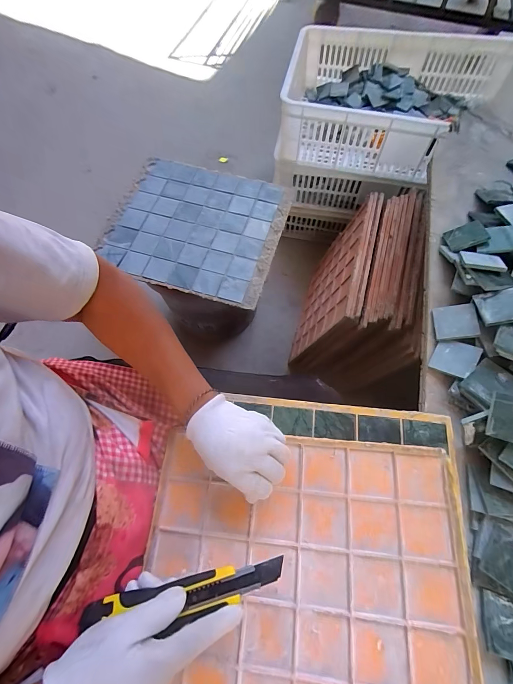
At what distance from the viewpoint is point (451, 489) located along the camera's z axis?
0.337 m

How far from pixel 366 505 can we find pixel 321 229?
0.877m

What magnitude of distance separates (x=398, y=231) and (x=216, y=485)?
618mm

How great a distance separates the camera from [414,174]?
76.8cm

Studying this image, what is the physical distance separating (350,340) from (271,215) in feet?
1.088

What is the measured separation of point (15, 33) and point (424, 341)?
174.4 centimetres

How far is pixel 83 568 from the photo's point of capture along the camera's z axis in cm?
27.9

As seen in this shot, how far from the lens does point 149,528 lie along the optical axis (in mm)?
345

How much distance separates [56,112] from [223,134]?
758mm

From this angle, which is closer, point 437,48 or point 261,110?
point 437,48

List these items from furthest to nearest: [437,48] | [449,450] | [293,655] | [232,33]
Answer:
1. [232,33]
2. [437,48]
3. [449,450]
4. [293,655]

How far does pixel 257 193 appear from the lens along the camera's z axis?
2.235ft

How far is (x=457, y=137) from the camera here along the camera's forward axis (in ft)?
1.879

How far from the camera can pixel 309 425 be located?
1.285 feet

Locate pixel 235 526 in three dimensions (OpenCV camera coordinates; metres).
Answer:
(-0.023, 0.205, 0.345)

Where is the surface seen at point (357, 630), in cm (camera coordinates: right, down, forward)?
(9.7, 27.6, 29.8)

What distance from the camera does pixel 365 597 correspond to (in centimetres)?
30.9

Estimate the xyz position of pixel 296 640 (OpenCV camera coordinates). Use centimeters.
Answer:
(3.8, 28.8, 30.0)

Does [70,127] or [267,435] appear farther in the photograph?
[70,127]

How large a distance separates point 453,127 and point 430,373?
48.9 cm

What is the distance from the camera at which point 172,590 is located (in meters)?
0.271

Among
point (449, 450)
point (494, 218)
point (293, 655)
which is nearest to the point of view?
point (293, 655)

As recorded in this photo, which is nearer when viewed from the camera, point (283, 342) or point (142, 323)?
point (142, 323)
